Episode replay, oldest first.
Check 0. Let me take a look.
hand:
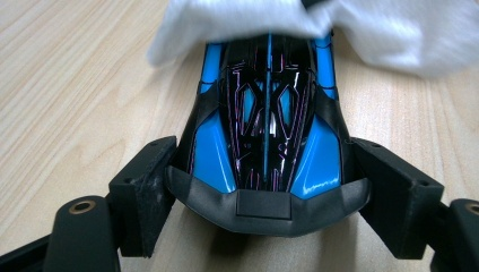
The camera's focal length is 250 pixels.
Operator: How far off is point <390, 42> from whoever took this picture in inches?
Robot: Roughly 5.4 in.
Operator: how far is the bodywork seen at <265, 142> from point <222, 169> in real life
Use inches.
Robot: I get 0.7 in.
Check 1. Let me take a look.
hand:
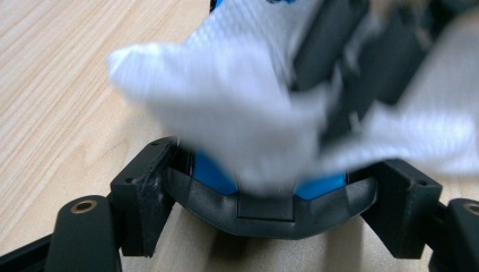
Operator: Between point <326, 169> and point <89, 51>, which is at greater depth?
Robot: Farther: point <89, 51>
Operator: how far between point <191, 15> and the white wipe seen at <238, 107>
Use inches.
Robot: Around 5.5 in, point to point.
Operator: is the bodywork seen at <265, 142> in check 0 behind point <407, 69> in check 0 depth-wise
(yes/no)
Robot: no
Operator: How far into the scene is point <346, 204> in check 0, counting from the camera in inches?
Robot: Approximately 2.7 in.
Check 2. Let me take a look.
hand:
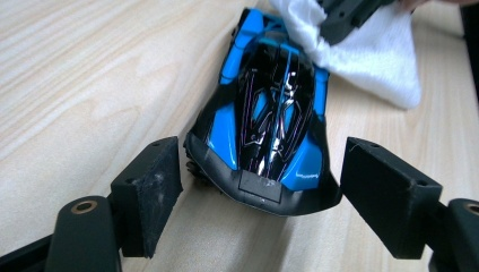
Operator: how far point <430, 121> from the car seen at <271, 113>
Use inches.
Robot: Estimated: 6.4 in.
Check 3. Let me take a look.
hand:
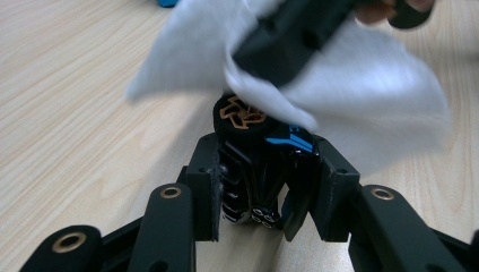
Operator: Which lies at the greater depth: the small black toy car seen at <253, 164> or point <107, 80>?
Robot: Point <107, 80> lies farther out.
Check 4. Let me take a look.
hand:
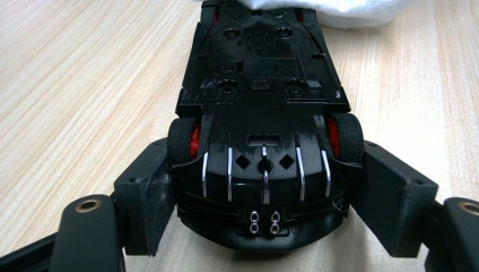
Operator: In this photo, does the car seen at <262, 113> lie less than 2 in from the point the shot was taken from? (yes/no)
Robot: no
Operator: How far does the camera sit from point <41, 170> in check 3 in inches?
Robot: Estimated at 5.8 in.
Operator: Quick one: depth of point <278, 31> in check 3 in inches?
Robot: 3.0 in from the camera.
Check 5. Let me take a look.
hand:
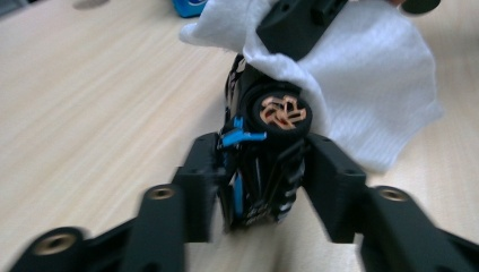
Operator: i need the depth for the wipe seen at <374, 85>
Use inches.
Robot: The wipe seen at <374, 85> sits about 4.7 in away.
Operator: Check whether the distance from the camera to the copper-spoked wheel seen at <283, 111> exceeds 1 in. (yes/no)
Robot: yes
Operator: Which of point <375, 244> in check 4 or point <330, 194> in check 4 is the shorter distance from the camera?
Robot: Point <330, 194> in check 4 is closer to the camera.
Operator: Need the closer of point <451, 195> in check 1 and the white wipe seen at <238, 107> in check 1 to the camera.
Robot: The white wipe seen at <238, 107> in check 1 is closer to the camera.
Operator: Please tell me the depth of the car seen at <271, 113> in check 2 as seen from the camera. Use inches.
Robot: Estimated at 4.6 in.
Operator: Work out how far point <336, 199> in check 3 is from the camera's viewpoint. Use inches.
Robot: Point <336, 199> in check 3 sits about 2.8 in away.
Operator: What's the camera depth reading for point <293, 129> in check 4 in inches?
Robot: Depth: 3.0 in.
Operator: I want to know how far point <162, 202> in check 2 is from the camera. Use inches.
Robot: Its depth is about 3.0 in.
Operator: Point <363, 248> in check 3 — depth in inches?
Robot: It's about 2.6 in away.
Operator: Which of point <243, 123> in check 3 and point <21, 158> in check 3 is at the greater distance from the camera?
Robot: Point <21, 158> in check 3.
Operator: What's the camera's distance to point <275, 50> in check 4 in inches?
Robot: Around 4.0 in.
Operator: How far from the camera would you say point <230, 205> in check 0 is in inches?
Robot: The camera is 2.7 in from point <230, 205> in check 0.
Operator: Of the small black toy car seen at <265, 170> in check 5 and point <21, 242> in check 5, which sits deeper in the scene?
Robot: Point <21, 242> in check 5 sits farther back.
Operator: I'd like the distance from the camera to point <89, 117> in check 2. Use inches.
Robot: Around 5.0 in.
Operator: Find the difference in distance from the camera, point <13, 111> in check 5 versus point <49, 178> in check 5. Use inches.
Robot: By about 1.7 in.
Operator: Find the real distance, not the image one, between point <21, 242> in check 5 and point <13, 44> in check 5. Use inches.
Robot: Estimated: 10.0 in.
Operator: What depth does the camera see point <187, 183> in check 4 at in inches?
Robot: Estimated at 3.0 in.
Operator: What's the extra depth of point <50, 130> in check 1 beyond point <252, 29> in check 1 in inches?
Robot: 2.8 in.
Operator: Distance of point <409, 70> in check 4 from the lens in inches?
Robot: I'd estimate 5.5 in.
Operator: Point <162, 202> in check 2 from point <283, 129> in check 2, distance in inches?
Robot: Straight line: 2.5 in.
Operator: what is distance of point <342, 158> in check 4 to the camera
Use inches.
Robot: 3.0 in or so.
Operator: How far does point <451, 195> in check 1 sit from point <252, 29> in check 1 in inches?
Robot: That's roughly 3.9 in.
